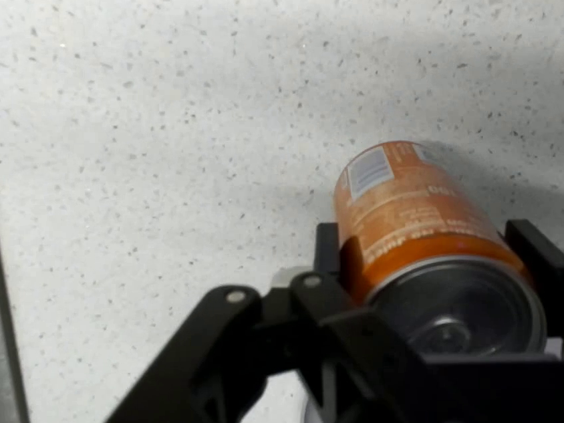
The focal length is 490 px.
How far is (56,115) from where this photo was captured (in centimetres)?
24.8

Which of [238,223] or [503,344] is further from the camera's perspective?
[238,223]

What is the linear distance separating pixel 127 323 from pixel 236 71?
170mm

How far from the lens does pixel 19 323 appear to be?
0.32m

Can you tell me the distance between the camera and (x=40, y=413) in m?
0.35

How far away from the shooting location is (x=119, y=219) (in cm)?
27.4

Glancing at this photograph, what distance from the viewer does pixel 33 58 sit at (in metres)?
0.24

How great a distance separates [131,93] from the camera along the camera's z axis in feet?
0.79

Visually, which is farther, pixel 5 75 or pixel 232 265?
pixel 232 265

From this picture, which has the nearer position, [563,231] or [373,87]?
[373,87]

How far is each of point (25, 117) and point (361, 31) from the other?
6.57 inches

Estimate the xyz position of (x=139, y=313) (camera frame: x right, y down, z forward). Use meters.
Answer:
(-0.084, 0.060, 0.303)

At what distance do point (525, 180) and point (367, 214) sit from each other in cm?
12.9

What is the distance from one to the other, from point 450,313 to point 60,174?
0.21m

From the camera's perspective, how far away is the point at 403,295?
13.1cm

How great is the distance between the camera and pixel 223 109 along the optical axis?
0.782 ft

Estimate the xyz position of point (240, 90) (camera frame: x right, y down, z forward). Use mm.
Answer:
(-19, -57, 233)
